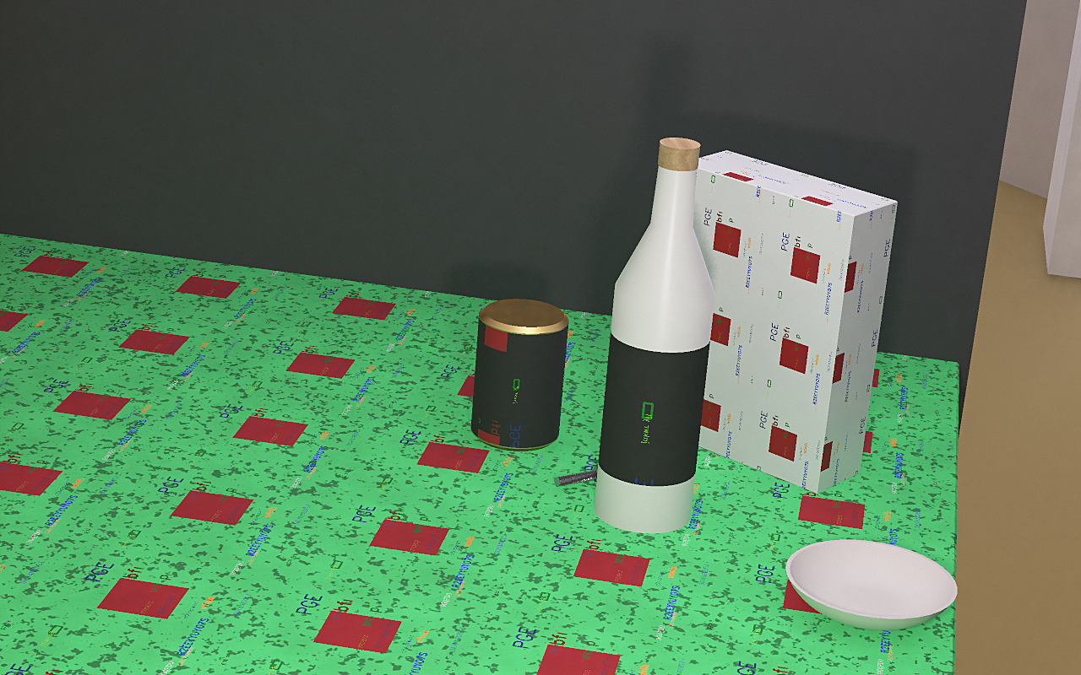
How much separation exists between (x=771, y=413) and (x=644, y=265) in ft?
0.751

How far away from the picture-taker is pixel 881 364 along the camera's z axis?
2.107 meters

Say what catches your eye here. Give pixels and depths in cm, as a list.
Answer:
- box (790,316): 179.8 cm
- bolt (577,477): 179.5 cm

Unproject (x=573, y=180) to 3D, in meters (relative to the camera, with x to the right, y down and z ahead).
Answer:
(0.032, -0.149, 2.133)

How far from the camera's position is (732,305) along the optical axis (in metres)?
1.834

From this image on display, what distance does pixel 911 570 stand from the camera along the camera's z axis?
5.468ft

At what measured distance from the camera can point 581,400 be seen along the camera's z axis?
196.8 cm

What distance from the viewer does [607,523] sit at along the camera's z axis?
5.706ft

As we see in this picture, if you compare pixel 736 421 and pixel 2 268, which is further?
pixel 2 268

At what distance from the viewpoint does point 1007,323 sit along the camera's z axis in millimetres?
4107

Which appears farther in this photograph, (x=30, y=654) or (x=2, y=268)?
(x=2, y=268)

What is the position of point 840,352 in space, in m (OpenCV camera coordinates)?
(0.238, 0.012, 1.782)

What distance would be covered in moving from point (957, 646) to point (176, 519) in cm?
150.4

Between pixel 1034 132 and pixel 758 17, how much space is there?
297.0cm

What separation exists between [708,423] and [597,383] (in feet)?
0.524

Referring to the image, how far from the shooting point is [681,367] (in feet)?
5.520

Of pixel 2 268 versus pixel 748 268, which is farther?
pixel 2 268

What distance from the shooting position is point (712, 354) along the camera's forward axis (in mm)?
1859
